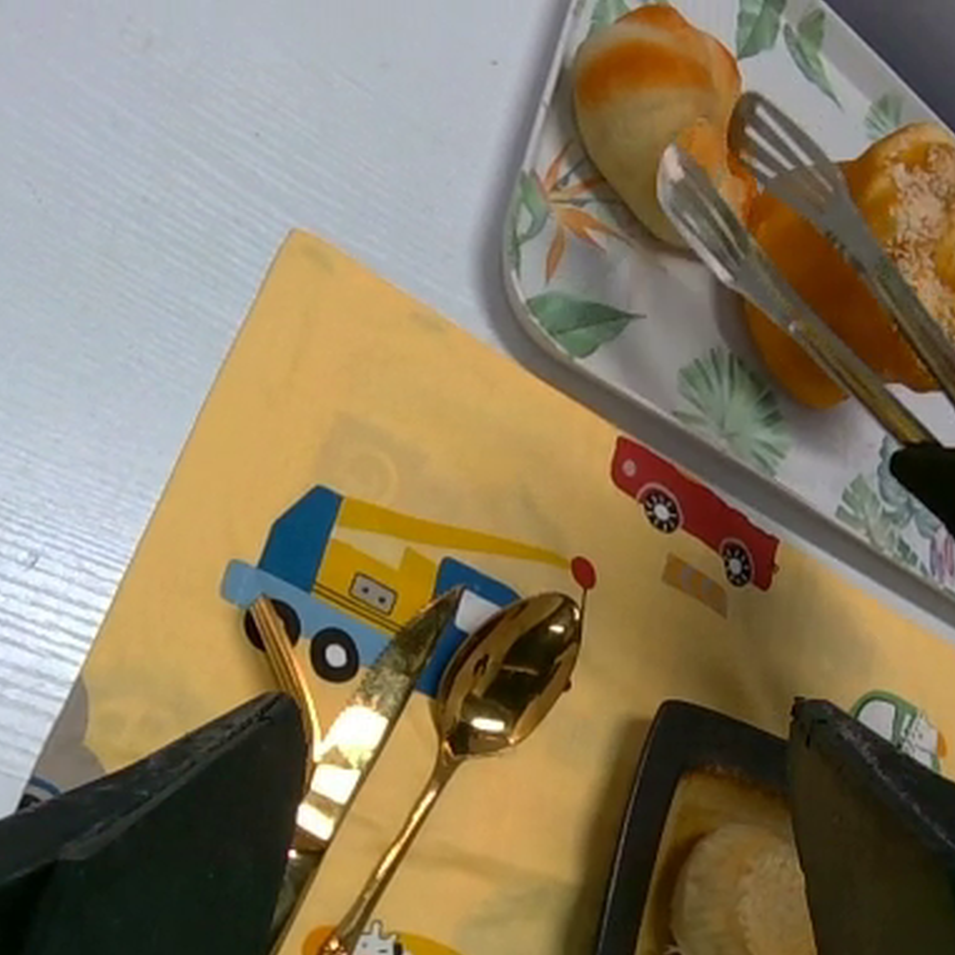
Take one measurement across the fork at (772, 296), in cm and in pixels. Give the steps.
Actual size ≈ 13.9 cm
Edges: (660, 166), (890, 434)
Apparent size = √((890 − 660)² + (434 − 166)²) = 353 px
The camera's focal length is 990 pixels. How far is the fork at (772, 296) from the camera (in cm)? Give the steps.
Distance from the camera = focal length × actual size ÷ apparent size = 990 × 13.9 ÷ 353 = 39.0 cm
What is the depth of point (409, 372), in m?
0.368
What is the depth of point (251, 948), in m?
0.126
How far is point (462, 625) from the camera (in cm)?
36.1
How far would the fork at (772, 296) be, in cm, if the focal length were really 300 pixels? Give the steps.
Distance from the camera = focal length × actual size ÷ apparent size = 300 × 13.9 ÷ 353 = 11.8 cm
